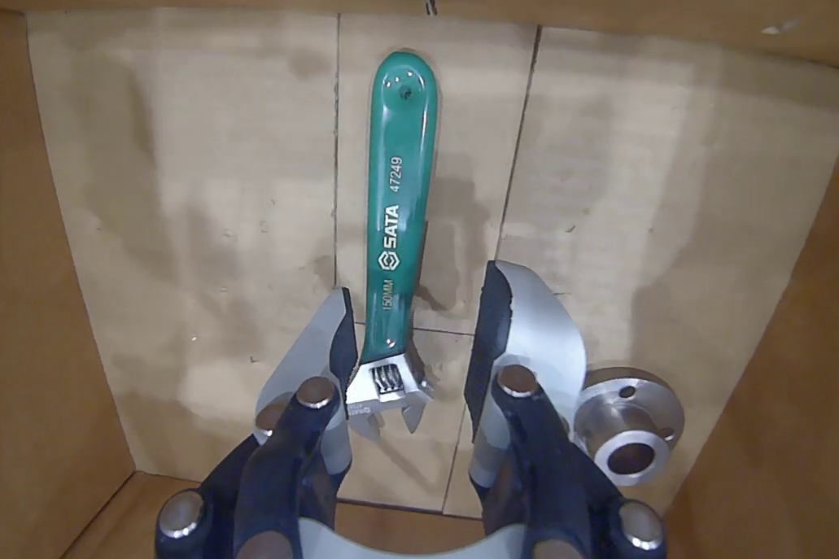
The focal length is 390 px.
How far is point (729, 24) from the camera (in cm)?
8.7
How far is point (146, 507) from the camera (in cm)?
19.7
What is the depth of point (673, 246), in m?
0.14
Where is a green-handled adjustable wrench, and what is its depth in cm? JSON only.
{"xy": [404, 98], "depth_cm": 12.1}
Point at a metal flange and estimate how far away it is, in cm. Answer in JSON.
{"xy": [628, 424], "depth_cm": 14.9}
